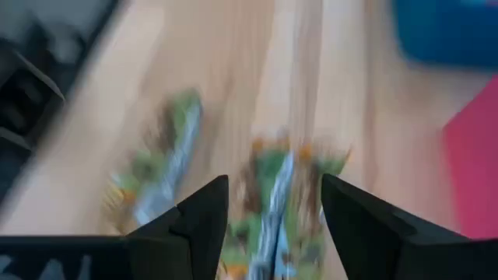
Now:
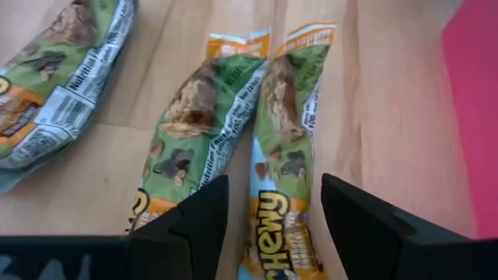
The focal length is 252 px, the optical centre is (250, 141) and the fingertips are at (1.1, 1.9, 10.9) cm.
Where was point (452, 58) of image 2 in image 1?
[453, 154]
